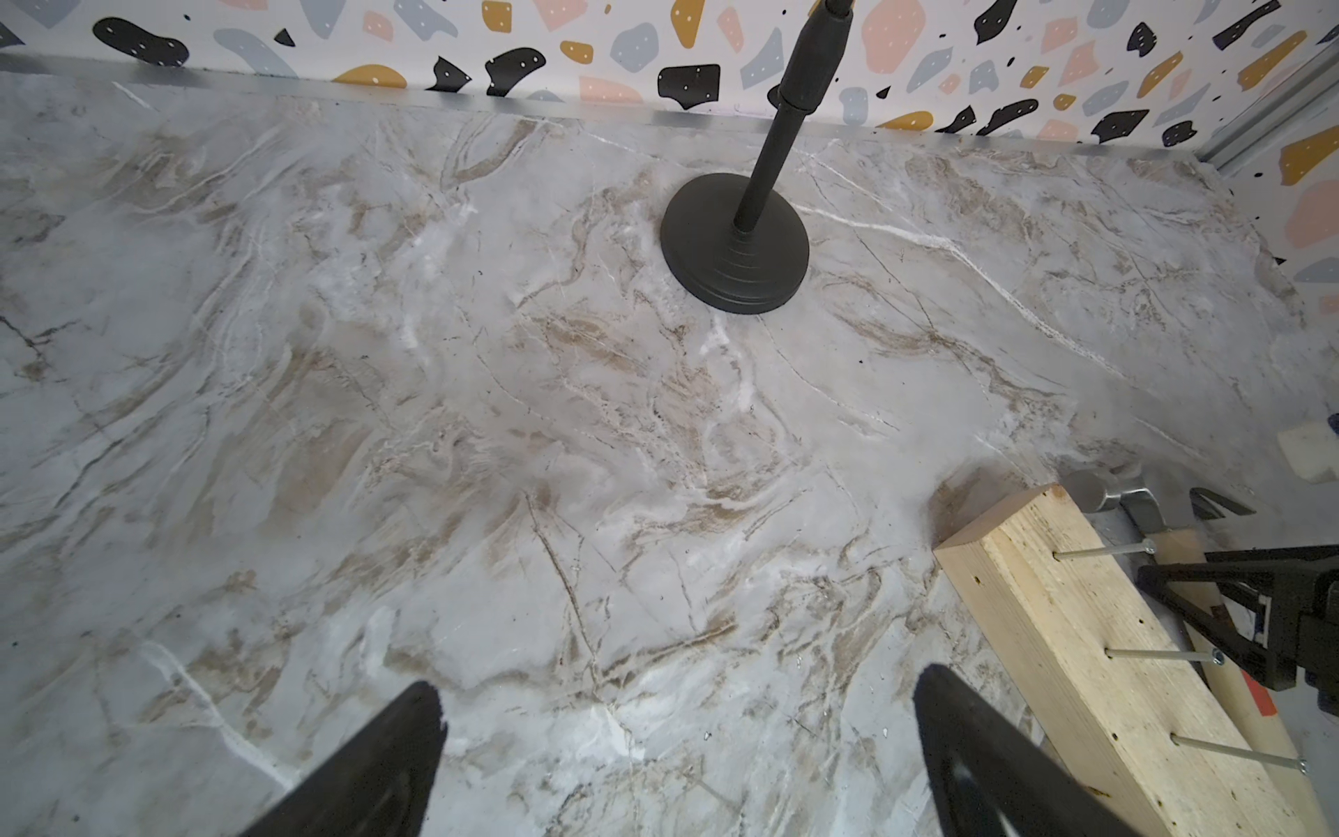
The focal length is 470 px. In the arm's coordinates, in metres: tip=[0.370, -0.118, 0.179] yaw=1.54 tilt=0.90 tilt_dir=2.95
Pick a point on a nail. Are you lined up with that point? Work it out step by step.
Nail: pixel (1178, 739)
Spot straight below the gripper: (599, 675)
Error right in the picture ≈ 0.303 m
Error up in the picture ≈ -0.029 m
Picture right, in the arm's axes = (cos(yaw), sin(yaw)) = (cos(1.54), sin(1.54)) = (0.031, 1.000)
Picture up, in the arm's axes = (-sin(yaw), cos(yaw)) = (-1.000, 0.031)
Move = error right × picture right + error up × picture up = 0.303 × (0.031, 1.000) + (-0.029) × (-1.000, 0.031) = (0.038, 0.302) m
Goal = tip + move = (0.370, -0.118) + (0.038, 0.302) = (0.408, 0.184) m
Length of the move = √(0.038² + 0.302²) = 0.304 m
Lined up (within 0.02 m)? 0.304 ≥ 0.02, so no
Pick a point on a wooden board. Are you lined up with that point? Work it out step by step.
Wooden board: pixel (1057, 612)
Spot straight below the gripper: (599, 675)
Error right in the picture ≈ 0.247 m
Error up in the picture ≈ 0.030 m
Picture right, in the arm's axes = (cos(yaw), sin(yaw)) = (cos(1.54), sin(1.54)) = (0.031, 1.000)
Picture up, in the arm's axes = (-sin(yaw), cos(yaw)) = (-1.000, 0.031)
Move = error right × picture right + error up × picture up = 0.247 × (0.031, 1.000) + 0.030 × (-1.000, 0.031) = (-0.022, 0.248) m
Goal = tip + move = (0.370, -0.118) + (-0.022, 0.248) = (0.348, 0.130) m
Length of the move = √((-0.022)² + 0.248²) = 0.249 m
Lined up (within 0.02 m)? 0.249 ≥ 0.02, so no
